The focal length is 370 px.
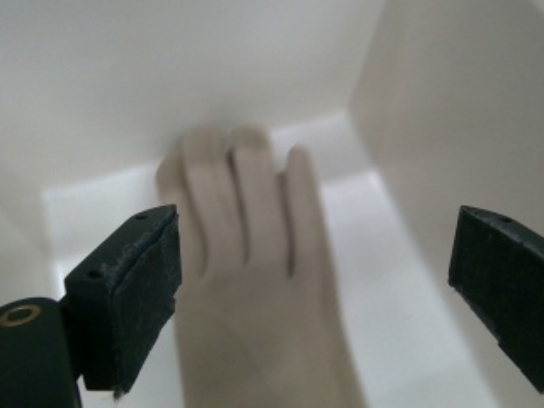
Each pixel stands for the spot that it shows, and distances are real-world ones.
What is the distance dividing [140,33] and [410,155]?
173mm

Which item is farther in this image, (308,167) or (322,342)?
(308,167)

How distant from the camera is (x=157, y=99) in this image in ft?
0.757

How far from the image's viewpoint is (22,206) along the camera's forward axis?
9.32 inches

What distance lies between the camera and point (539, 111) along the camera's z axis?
157 millimetres

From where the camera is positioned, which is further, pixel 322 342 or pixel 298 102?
pixel 298 102

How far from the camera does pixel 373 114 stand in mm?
254

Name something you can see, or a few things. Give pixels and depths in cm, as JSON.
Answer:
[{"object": "glove", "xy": [247, 221], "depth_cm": 24.3}]

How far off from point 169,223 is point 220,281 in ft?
0.508

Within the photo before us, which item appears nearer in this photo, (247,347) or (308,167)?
(247,347)

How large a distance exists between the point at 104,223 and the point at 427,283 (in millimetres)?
214

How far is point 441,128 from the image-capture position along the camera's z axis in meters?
0.208

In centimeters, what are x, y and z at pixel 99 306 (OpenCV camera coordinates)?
(-3.0, 1.8, 6.4)

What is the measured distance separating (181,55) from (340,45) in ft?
0.326

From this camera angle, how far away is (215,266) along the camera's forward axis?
23.6 centimetres

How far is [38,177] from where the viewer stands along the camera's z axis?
24.7 centimetres

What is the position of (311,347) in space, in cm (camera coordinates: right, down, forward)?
(2.4, 8.7, 22.2)

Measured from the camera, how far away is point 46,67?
0.197 metres
